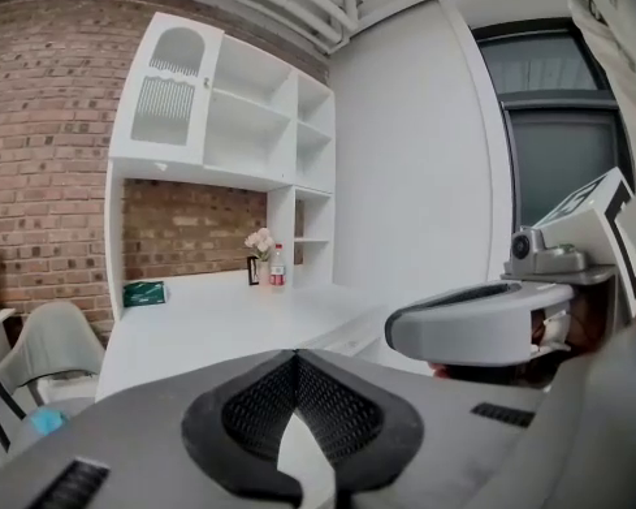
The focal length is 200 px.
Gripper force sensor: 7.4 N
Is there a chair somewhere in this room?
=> Yes, there is a pale chair at the left side.
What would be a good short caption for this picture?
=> Robot gripper facing a white desk and shelves
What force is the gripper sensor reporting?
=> 7.4 N
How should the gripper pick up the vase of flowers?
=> Grip the vase gently around its body and keep it upright, without squeezing the blooms.
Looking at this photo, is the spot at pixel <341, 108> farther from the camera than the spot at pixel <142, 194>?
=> Yep.
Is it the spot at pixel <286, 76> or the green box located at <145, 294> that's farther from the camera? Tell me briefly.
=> The spot at pixel <286, 76> is the more distant one.
